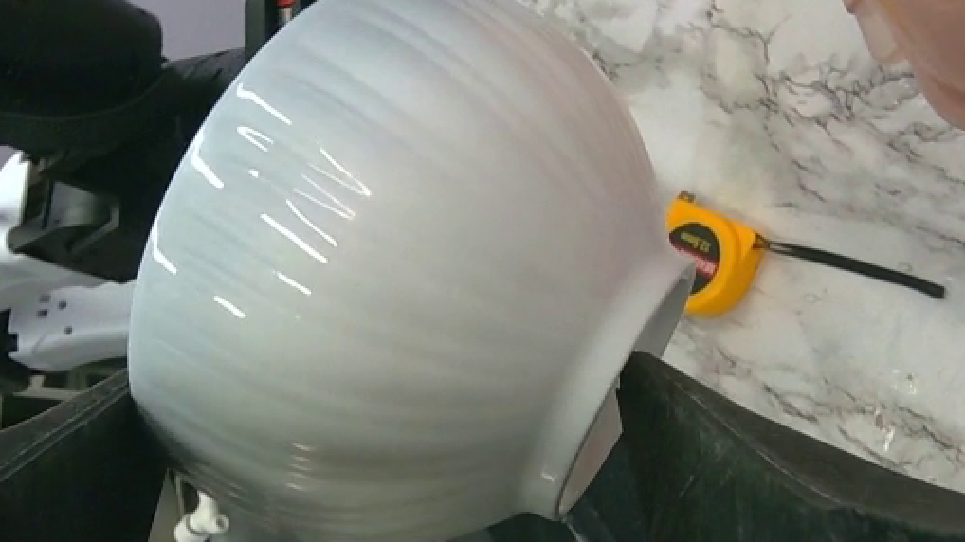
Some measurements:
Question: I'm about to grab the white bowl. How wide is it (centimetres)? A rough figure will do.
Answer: About 7 centimetres

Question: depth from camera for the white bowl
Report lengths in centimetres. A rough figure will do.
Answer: About 10 centimetres

